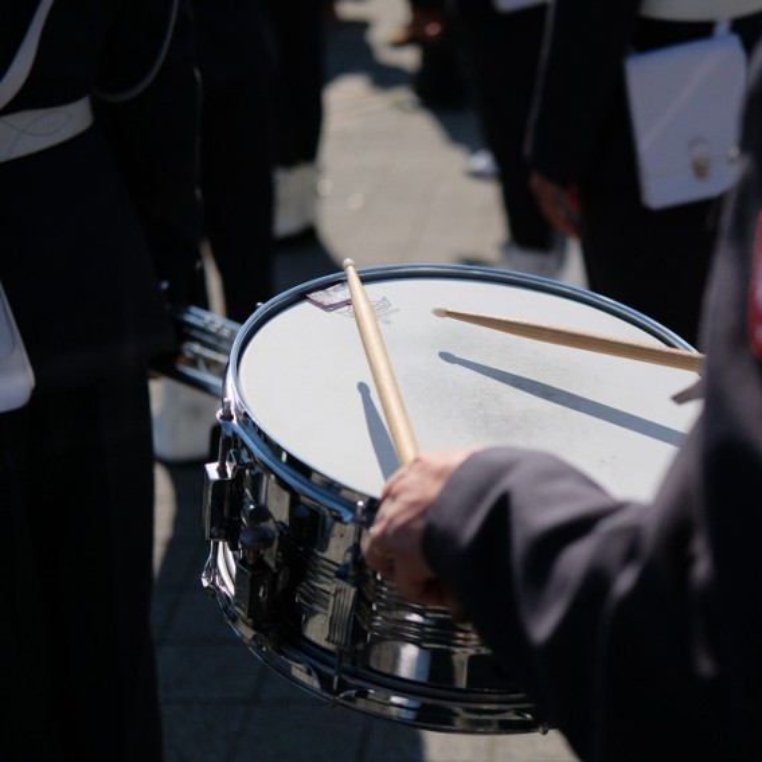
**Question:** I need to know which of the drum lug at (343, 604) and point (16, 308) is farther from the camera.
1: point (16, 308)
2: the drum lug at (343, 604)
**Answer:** 1: point (16, 308)

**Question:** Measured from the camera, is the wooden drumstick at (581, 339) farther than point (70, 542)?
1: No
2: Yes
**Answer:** 1: No

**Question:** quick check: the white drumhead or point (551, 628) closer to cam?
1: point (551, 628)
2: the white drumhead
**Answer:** 1: point (551, 628)

